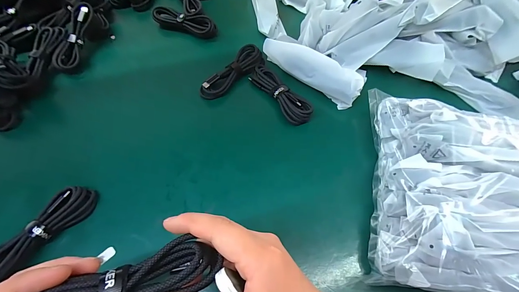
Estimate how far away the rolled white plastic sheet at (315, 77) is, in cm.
35.8
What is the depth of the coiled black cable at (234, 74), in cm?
36.6
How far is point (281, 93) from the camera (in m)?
0.341
